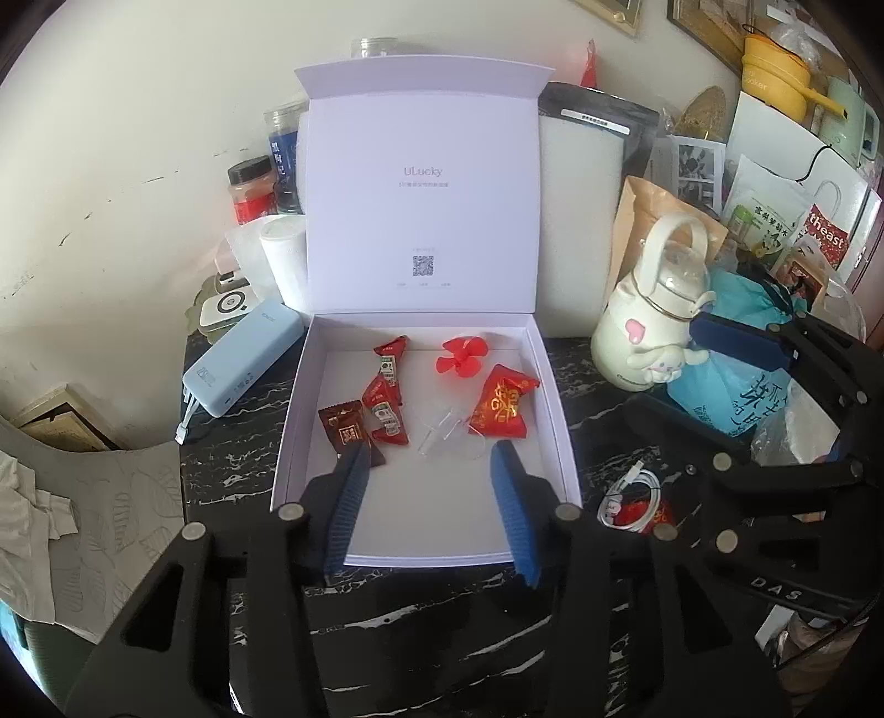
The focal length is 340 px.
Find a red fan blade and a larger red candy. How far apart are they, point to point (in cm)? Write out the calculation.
Red fan blade: at (464, 357), depth ≈ 33.0 cm
Larger red candy: at (503, 406), depth ≈ 30.1 cm
Difference across the image ≈ 5.6 cm
Depth difference = 33.0 - 30.1 = 2.9 cm
Distance = √(difference across the image² + depth difference²) = √(5.6² + 2.9²) = 6.3 cm
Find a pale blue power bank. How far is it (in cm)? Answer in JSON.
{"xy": [243, 365], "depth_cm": 32.0}
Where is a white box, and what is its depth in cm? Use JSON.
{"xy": [561, 437], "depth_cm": 25.7}
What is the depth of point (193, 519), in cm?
23.7
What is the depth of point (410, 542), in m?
0.244
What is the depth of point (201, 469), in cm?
27.2
